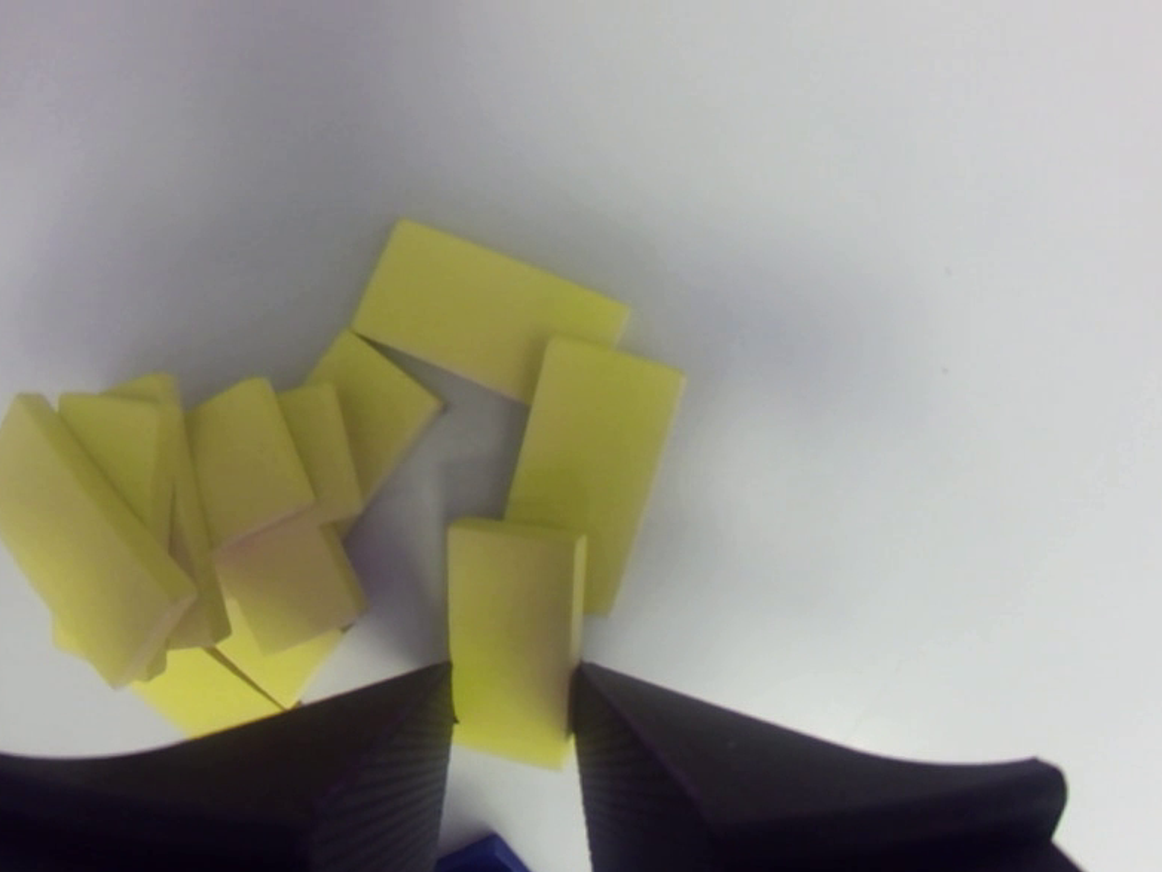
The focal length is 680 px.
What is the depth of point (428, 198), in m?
0.110
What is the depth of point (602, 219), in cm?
10.8
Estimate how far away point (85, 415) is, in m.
0.088
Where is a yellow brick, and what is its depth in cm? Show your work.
Pixel: (459, 306)
Opposite edges: (466, 376), (514, 261)
Size in the image = √((514 - 466)² + (376 - 261)²) = 125 px
Physical size ≈ 2.1 cm
Depth = focal length × physical size / size in the image = 680 × 2.1 / 125 = 11.4 cm
